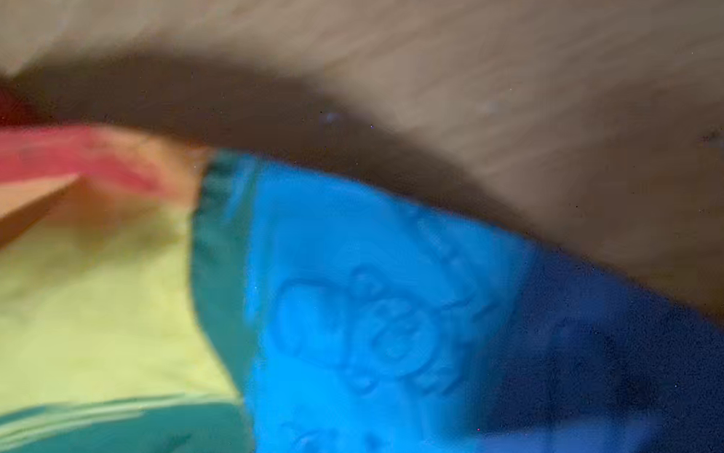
(1) How far from the camera would you say point 228,30 is?
Solution: 12.7 cm
(2) How much further away from here is point 397,406 than point 669,95?
Solution: 3.1 cm
(3) whats closer to the camera point 9,435 or point 678,427
Solution: point 678,427
(4) 12 cm: is point 656,41 farther than that from the camera?
Solution: nope
(5) What's the depth of point 594,320 in this frame?
Solution: 8.6 cm
(6) Give me the direct distance from point 656,41 to point 9,435.
Solution: 19.4 cm
